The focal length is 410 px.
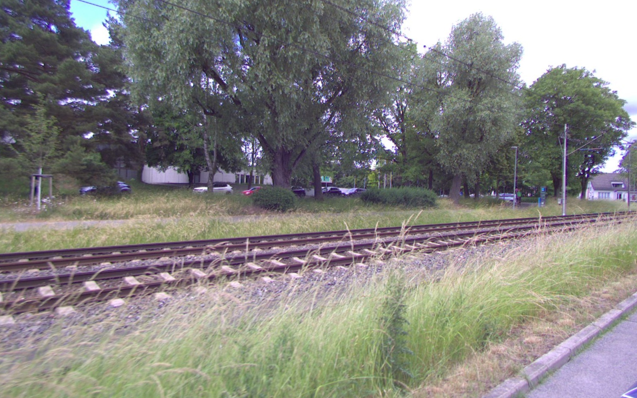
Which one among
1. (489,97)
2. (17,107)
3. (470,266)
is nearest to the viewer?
(470,266)

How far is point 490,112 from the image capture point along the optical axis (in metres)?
35.9

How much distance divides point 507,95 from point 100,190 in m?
33.6

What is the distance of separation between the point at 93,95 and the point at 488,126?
30924 millimetres

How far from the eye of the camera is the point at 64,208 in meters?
18.3

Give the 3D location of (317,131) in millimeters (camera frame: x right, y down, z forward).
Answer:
(-107, -3930, 24492)

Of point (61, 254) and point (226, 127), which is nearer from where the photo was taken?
point (61, 254)

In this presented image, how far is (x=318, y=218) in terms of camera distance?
20878 millimetres

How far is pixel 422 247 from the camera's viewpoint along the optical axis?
11.2 meters

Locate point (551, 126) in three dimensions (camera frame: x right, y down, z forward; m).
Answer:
(27.41, -8.18, 48.65)

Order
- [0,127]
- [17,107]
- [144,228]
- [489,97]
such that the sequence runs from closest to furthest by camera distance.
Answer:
[144,228], [0,127], [17,107], [489,97]

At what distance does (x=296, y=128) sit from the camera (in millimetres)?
25664

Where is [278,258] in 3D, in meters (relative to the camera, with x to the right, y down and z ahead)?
(-0.96, 1.35, 9.71)

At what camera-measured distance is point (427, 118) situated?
40.6 meters

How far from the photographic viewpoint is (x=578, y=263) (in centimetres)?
667

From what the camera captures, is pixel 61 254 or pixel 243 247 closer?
pixel 61 254

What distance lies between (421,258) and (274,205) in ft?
50.1

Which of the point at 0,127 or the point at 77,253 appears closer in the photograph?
the point at 77,253

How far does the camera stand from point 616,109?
4621 cm

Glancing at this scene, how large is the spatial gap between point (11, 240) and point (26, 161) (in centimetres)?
1199

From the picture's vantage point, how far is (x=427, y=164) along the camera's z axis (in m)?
52.4

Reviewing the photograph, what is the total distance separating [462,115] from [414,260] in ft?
100

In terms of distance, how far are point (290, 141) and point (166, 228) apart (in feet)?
34.6
